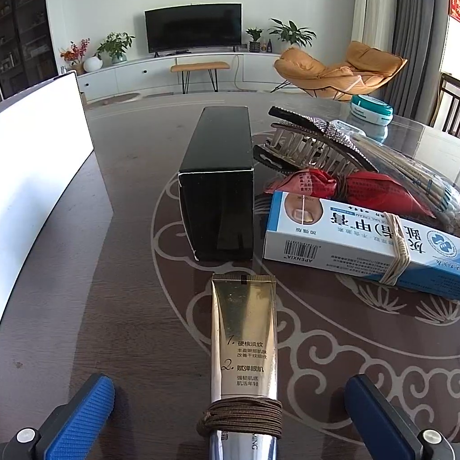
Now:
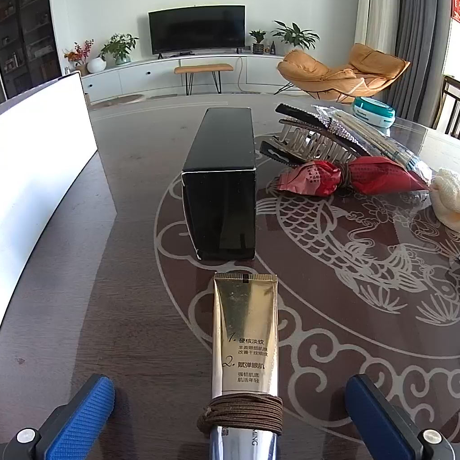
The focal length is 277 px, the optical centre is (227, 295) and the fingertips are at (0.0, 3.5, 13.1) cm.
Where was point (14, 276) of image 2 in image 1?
[10, 278]
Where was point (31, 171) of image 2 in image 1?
[27, 170]
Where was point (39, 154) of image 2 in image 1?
[31, 155]
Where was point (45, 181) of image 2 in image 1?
[41, 182]
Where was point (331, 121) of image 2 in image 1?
[328, 126]
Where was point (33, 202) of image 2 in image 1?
[29, 204]
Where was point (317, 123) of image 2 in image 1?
[313, 128]
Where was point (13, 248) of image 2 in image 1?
[9, 250]
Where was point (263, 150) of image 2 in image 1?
[255, 155]
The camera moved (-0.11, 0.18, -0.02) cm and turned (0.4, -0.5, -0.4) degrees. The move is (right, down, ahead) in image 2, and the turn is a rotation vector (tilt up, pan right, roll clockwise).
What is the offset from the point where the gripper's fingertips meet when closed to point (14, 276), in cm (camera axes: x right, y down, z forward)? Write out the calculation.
Same point in image 1: (10, 278)
Lens distortion: too large to triangulate
Depth by eye ≈ 14.4 cm
Right of the camera ≈ -14.2 cm
Down from the camera ≈ -1.3 cm
From the fingertips = (right, down, depth) − fingertips = (-14.2, -1.3, 14.4) − (0.0, 3.5, 13.1) = (-14.2, -4.8, 1.3) cm
Between the fingers? no
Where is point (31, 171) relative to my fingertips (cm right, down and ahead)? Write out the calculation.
Same point in image 1: (27, 170)
Lens distortion: too large to triangulate
Depth by eye ≈ 14.3 cm
Right of the camera ≈ -13.7 cm
Down from the camera ≈ -8.7 cm
From the fingertips = (right, down, depth) − fingertips = (-13.7, -8.7, 14.3) − (0.0, 3.5, 13.1) = (-13.7, -12.2, 1.2) cm
Between the fingers? no
